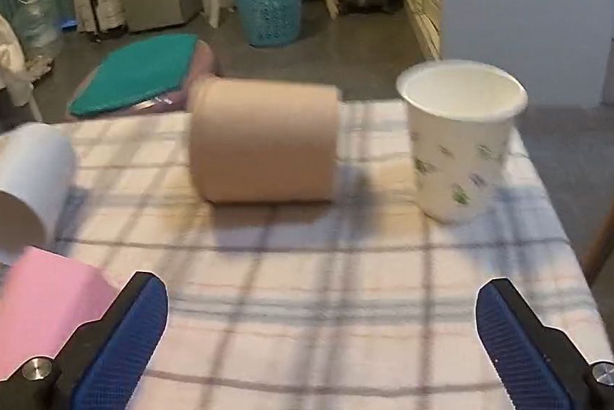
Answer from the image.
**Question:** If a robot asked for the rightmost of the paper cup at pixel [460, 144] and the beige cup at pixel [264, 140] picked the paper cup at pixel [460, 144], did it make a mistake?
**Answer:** no

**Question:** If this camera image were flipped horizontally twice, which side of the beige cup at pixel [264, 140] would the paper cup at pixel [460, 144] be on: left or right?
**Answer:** right

